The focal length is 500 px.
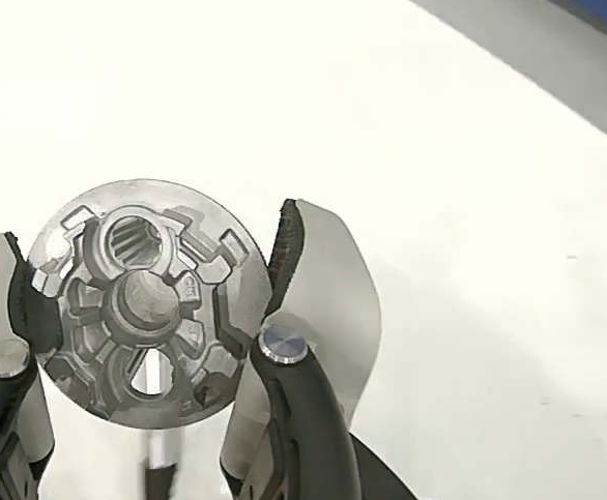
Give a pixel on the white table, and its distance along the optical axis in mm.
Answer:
[40,60], 248 mm

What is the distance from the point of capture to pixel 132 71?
0.24 meters

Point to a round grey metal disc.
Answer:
[145, 307]

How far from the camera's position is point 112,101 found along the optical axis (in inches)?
9.60

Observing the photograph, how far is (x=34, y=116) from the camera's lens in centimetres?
24.9

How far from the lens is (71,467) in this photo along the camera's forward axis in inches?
10.08

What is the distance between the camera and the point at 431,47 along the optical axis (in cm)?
22.7

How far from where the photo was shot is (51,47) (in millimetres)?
247

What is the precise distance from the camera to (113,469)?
0.25 m

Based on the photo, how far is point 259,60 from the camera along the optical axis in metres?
0.23

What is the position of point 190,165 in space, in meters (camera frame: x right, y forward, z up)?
(-0.058, 0.240, 0.041)
